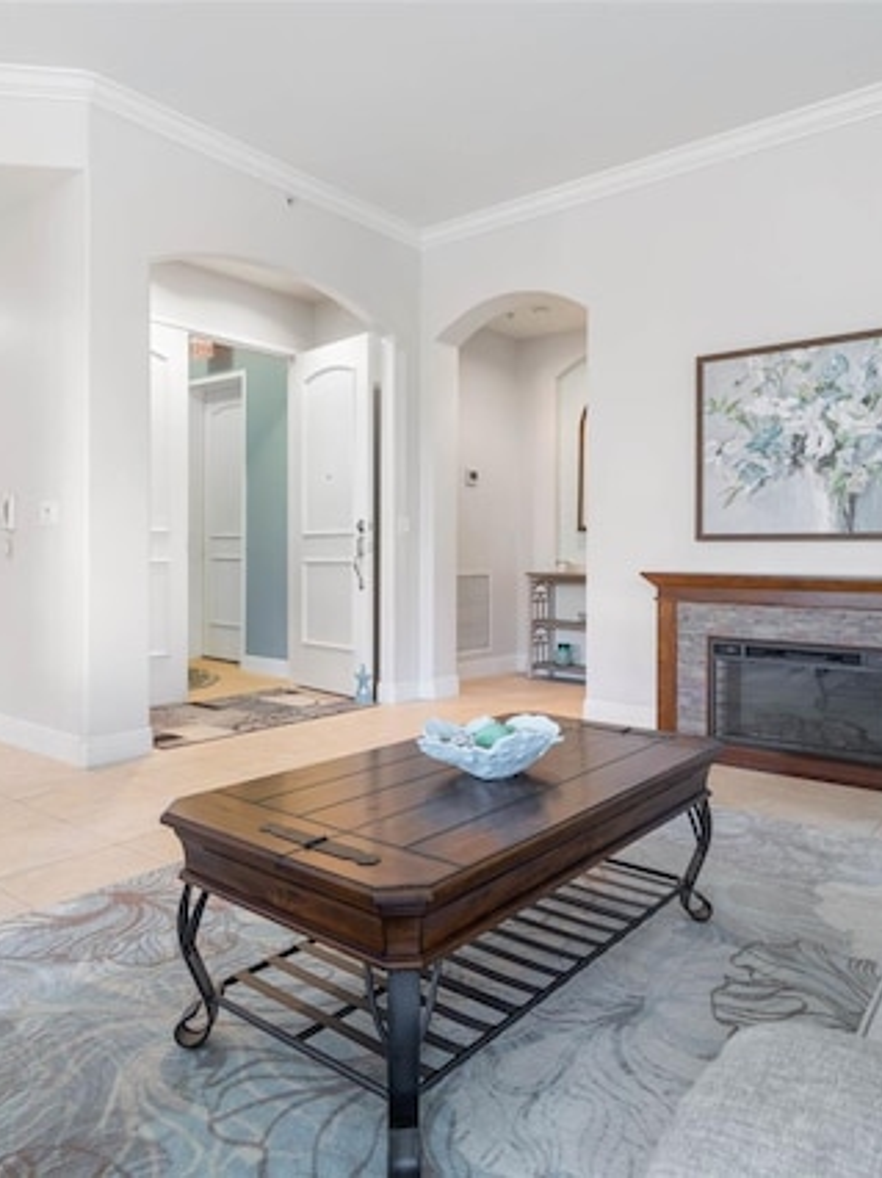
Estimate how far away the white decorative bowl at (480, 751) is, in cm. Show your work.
Edges: (419, 748), (562, 739)
Actual span ≈ 30.2 cm
Span in the image = sqrt((562 - 419)^2 + (748 - 739)^2) = 143 px
Focal length ≈ 850 px
Distance from the camera = focal length * actual span / span in the image = 850 * 30.2 / 143 = 179.5 cm
